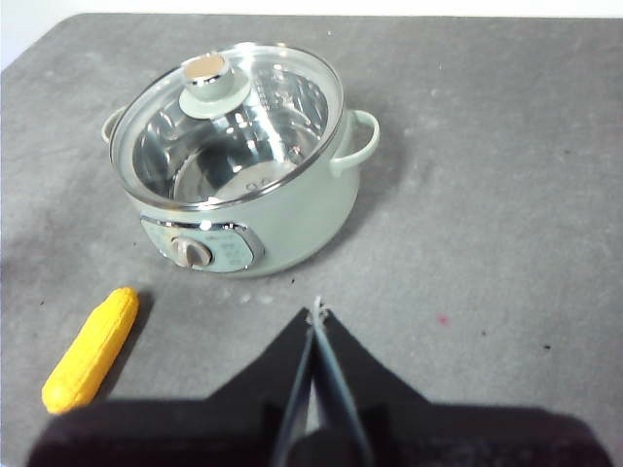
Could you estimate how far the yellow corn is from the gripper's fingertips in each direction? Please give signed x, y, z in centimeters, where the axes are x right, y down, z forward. -22.8, 11.6, 27.4
